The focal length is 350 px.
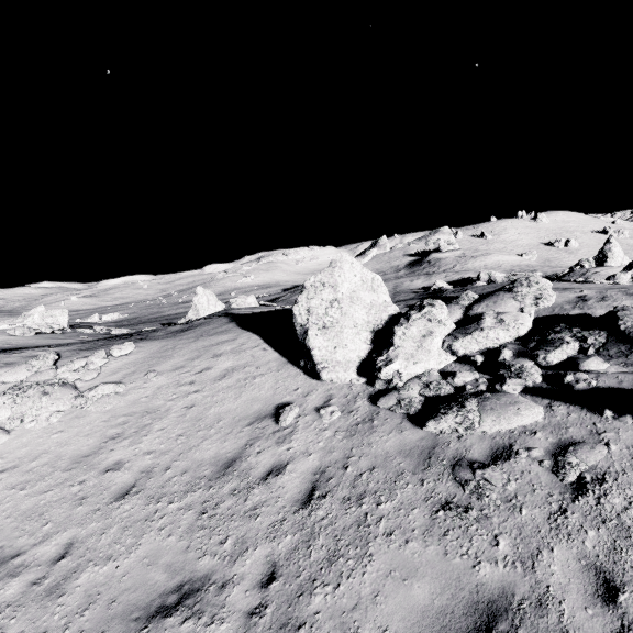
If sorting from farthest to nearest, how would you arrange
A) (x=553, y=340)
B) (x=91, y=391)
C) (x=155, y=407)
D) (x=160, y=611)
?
(x=91, y=391) > (x=155, y=407) > (x=553, y=340) > (x=160, y=611)

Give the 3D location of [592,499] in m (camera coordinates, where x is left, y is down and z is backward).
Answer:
(-3.71, 2.45, -4.82)

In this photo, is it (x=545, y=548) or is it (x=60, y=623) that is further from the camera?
(x=60, y=623)

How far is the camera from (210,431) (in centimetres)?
892

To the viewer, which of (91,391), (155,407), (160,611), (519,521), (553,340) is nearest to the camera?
(519,521)

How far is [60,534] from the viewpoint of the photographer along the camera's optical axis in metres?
6.91

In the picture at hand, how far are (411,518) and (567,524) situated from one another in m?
1.99

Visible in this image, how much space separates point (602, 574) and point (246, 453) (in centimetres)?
609

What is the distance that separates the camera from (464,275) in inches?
2517

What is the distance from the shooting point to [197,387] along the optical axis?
11103 millimetres

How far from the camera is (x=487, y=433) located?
21.0ft

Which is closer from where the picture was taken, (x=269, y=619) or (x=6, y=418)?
(x=269, y=619)

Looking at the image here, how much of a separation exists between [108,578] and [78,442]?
4.84 metres

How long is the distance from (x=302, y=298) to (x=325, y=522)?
254 inches

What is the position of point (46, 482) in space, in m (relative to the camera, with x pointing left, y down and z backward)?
(6.29, 3.88, -8.32)

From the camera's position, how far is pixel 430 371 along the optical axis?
8505 mm

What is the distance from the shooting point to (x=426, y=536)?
507 centimetres

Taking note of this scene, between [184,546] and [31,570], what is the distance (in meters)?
2.83

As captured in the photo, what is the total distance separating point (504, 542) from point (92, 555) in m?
6.75

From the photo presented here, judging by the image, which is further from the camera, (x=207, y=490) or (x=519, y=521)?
(x=207, y=490)

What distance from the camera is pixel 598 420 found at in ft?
19.4

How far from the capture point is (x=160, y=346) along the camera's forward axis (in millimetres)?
15182

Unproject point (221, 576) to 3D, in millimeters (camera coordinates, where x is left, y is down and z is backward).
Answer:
(1435, 3920, -5443)
